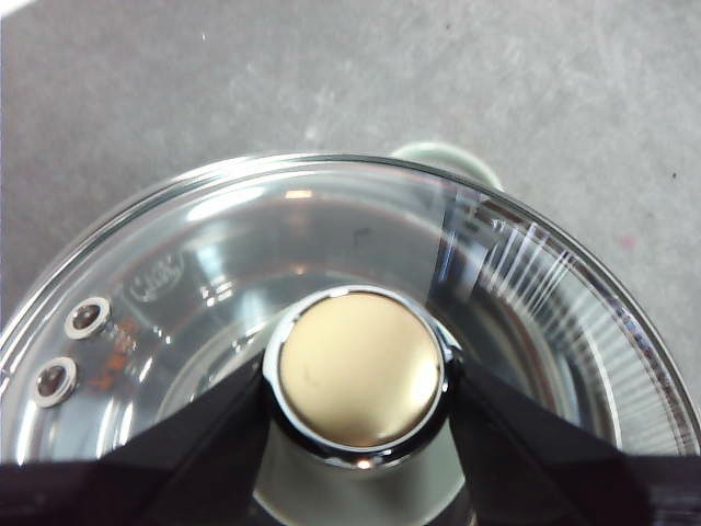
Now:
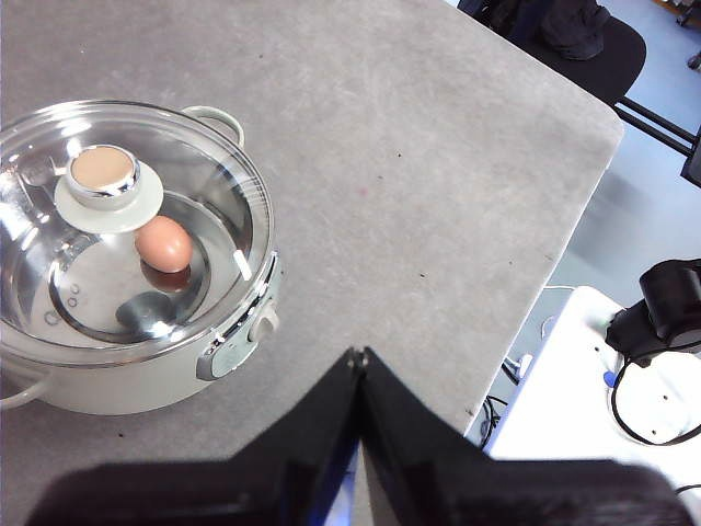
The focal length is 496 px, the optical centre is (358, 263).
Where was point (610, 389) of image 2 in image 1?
out of view
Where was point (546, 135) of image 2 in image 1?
out of view
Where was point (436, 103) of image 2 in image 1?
out of view
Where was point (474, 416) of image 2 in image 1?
out of view
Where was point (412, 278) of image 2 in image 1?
out of view
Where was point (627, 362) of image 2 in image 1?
out of view
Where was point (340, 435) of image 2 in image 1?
on the gripper
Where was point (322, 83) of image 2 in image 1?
[540, 63]
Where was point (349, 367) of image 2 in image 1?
on the gripper
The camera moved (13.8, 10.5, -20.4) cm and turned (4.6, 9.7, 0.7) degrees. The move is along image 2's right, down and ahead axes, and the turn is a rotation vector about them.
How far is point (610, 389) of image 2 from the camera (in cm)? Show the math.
Match in image 1: out of view, so can't triangulate
Depth by eye ≈ 55.0 cm
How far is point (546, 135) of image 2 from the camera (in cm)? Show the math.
Match in image 1: out of view, so can't triangulate
Depth by eye ≈ 76.6 cm
